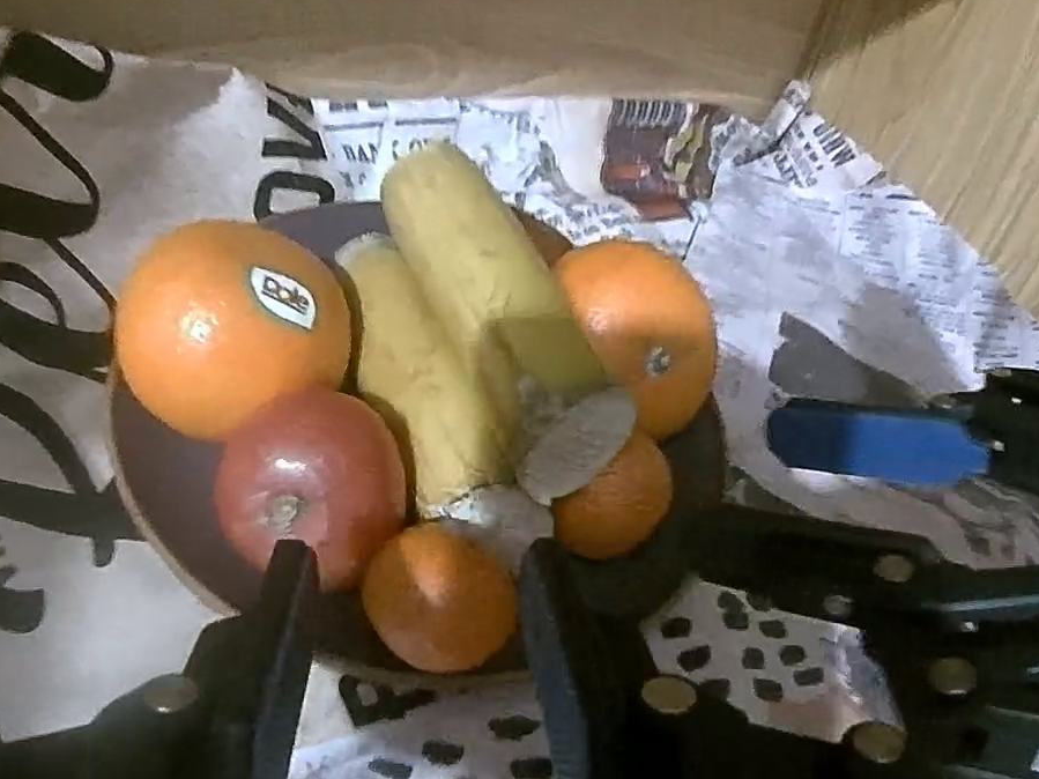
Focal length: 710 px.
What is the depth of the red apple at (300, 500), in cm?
16.5
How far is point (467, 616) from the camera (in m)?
0.145
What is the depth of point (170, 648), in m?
0.166
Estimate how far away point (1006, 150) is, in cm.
27.7
